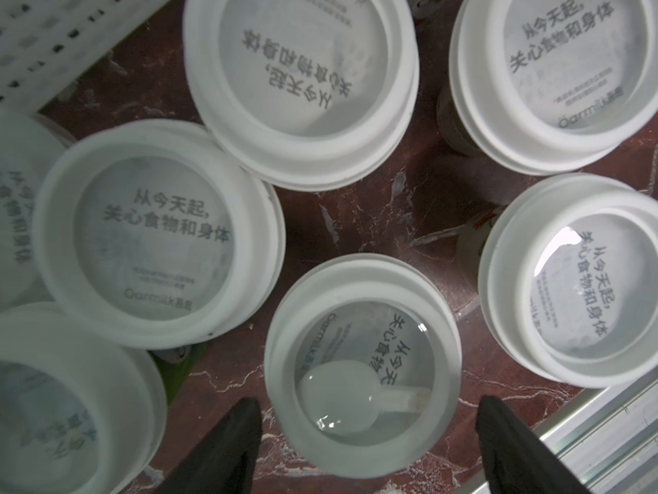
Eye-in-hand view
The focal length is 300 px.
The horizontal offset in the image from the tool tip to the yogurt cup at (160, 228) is 70 mm to the left.
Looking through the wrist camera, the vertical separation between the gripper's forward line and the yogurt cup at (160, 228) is 44 mm up.
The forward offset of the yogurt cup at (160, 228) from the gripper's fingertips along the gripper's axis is 30 mm.
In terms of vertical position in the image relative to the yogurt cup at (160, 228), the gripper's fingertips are further down.
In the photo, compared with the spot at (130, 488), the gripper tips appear higher.
